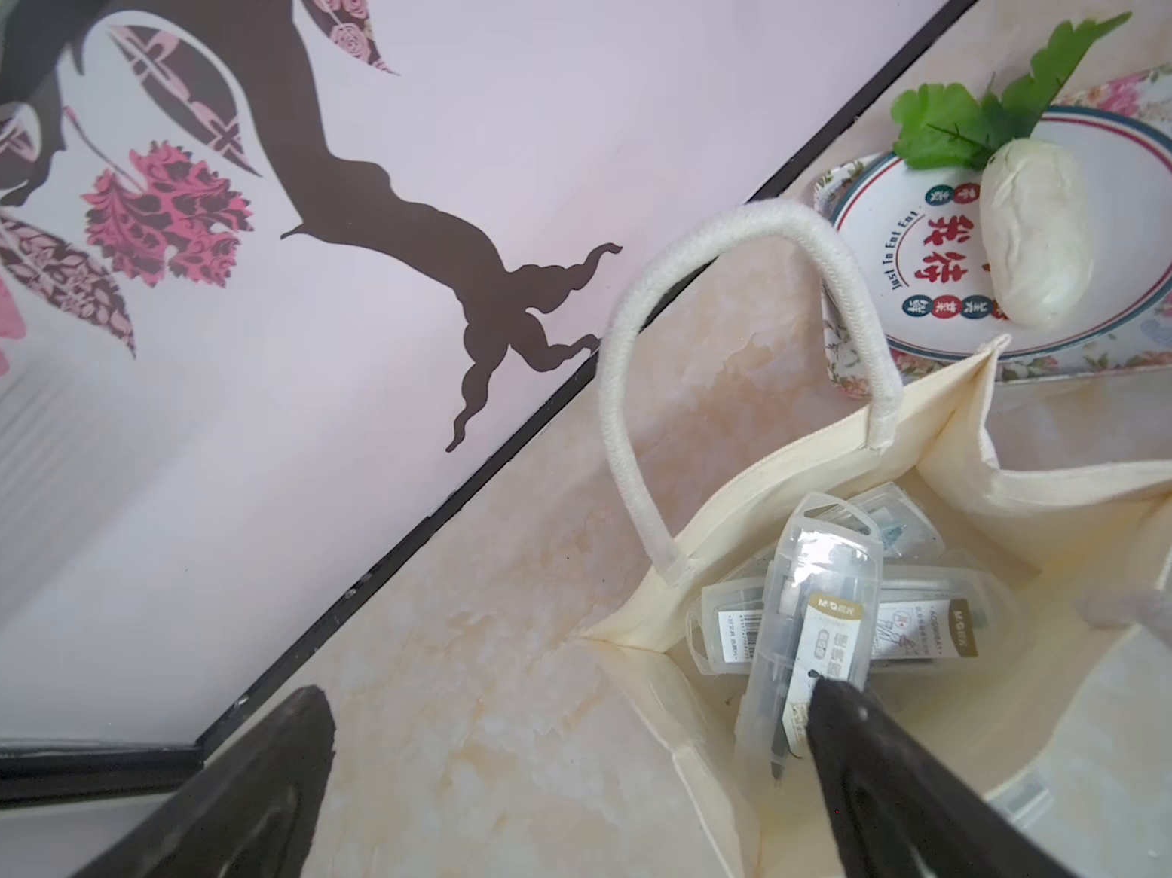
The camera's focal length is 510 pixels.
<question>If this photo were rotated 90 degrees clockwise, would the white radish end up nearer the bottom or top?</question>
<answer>bottom</answer>
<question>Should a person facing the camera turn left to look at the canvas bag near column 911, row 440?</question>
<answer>yes</answer>
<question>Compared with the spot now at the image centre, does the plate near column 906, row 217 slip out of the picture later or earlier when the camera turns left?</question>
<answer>earlier</answer>
